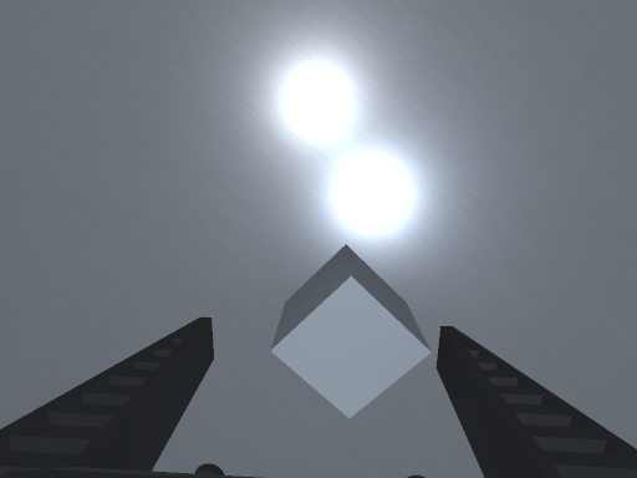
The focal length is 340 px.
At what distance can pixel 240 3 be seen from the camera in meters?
0.125

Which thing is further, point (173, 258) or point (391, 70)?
point (173, 258)

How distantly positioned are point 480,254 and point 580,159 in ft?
0.172

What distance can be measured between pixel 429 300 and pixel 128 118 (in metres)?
0.149

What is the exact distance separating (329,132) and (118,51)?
0.087 metres

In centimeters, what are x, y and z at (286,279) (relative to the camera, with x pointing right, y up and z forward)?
(-1.4, -1.8, 15.1)

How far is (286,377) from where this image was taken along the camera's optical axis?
6.46 inches

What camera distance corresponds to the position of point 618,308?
14.9cm

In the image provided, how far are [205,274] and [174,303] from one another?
21 mm

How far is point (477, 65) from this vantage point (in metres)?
0.127

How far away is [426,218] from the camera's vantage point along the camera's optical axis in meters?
0.142

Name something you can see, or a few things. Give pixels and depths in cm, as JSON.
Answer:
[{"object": "cube", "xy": [348, 334], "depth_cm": 11.4}]

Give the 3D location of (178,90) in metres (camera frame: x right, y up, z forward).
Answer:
(-0.055, 0.059, 0.133)

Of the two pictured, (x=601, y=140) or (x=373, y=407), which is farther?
(x=373, y=407)

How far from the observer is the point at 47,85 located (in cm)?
13.4

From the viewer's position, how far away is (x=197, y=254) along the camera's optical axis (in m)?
0.150

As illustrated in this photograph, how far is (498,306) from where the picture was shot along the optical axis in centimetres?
15.1
